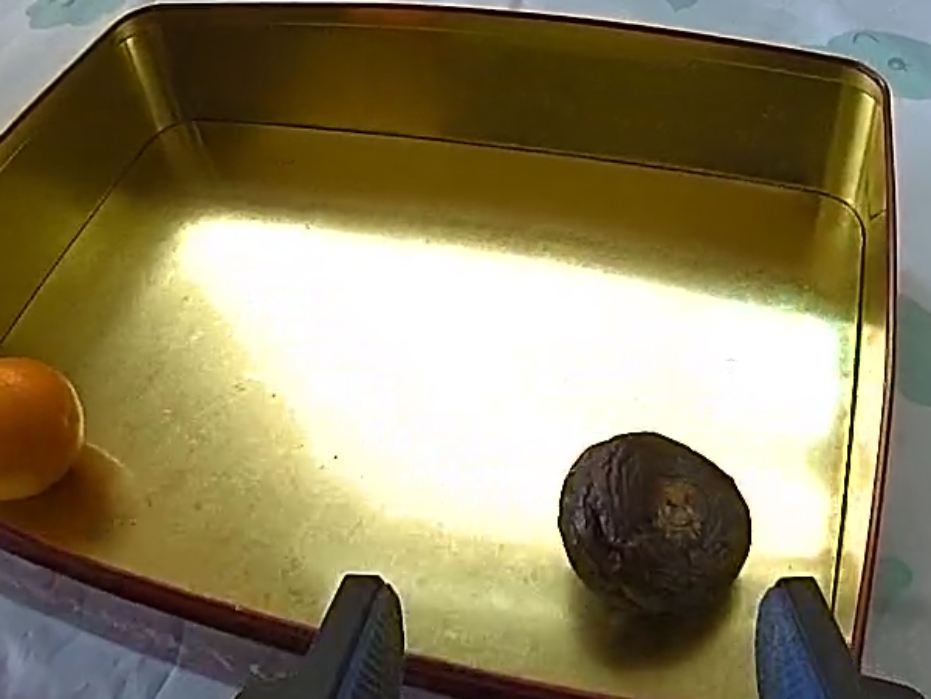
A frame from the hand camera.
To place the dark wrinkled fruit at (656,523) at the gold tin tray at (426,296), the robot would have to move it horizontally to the left in the image.
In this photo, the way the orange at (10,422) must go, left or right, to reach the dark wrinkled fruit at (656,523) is right.
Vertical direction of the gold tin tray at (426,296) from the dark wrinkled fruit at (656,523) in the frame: up
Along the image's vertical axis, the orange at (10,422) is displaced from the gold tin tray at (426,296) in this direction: down.
